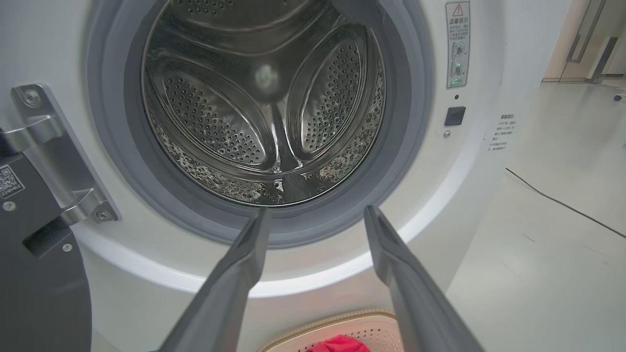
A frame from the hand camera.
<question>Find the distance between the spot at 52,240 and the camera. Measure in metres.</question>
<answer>0.185m</answer>
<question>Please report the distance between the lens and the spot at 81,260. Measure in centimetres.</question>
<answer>20.4cm</answer>
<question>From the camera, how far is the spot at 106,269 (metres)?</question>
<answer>0.240m</answer>
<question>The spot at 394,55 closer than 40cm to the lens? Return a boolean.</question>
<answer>true</answer>
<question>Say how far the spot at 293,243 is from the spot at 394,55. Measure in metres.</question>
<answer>0.237m</answer>
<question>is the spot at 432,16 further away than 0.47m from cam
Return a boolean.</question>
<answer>false</answer>
